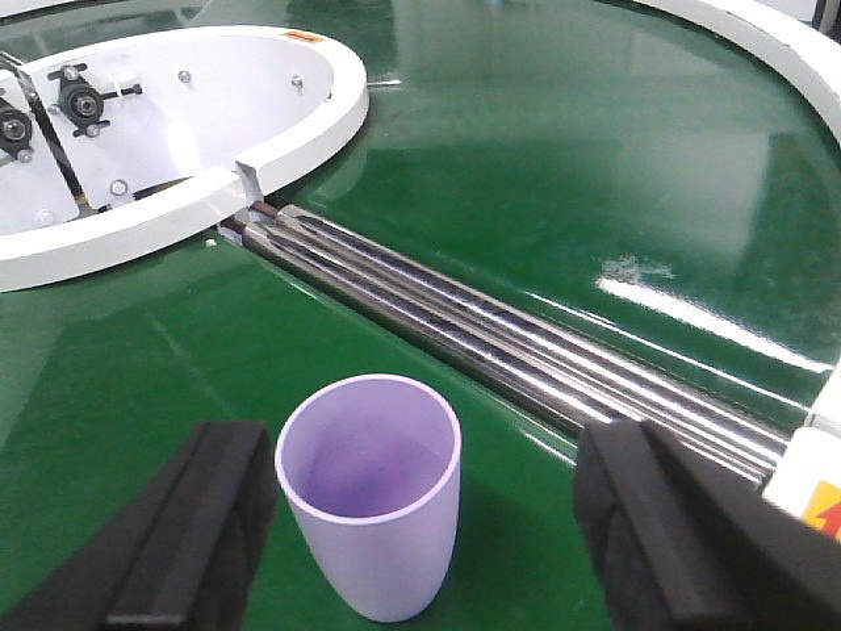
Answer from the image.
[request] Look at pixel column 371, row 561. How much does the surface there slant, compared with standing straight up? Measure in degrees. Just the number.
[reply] 4
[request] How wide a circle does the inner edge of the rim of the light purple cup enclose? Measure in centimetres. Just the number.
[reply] 7.3
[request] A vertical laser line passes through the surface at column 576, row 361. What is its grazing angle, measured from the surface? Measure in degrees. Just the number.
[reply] 87
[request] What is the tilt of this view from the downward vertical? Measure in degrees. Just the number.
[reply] 50
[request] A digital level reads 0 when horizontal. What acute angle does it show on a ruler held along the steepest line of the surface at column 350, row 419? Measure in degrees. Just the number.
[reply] 84
